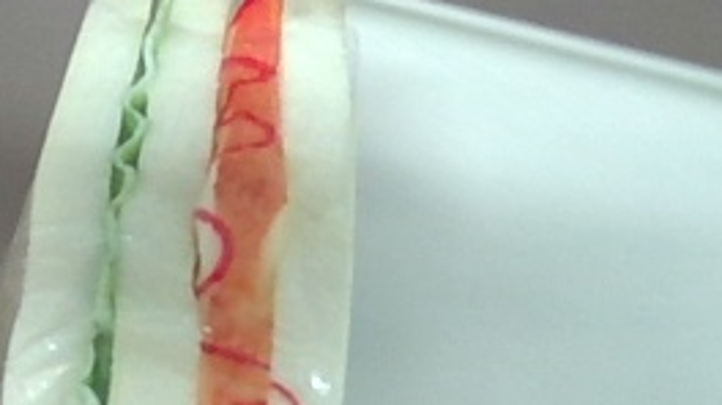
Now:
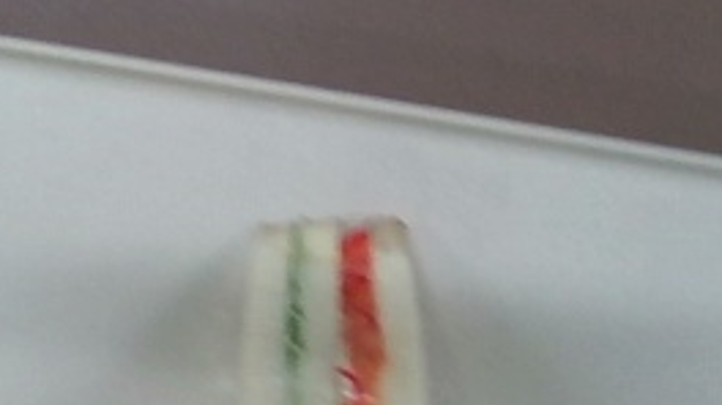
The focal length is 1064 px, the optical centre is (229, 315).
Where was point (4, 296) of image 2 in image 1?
[435, 302]
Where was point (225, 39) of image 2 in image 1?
out of view
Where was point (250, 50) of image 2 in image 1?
out of view
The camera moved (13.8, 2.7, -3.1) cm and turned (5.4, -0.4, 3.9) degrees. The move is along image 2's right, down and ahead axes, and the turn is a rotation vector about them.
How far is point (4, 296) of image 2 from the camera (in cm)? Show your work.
Match in image 1: (435, 302)
Lens distortion: small
Corrected for the turn = (435, 302) rotated by (-5.4, 0.4, -3.9) degrees = (445, 388)
Shift in x = 445 - 4 = 441 px
Pixels from centre = 445 - 229 = 216 px
Depth = (focal length * move right - pixels from centre * move ahead) / shift = (1064 * 13.8 - 216 * (-3.1)) / 441 = (14683.2 - (-669.6)) / 441 = 15352.8 / 441 = 34.8 cm
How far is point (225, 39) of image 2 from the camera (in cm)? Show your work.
Match in image 1: out of view, so can't triangulate
Depth by eye ~ 33.0 cm
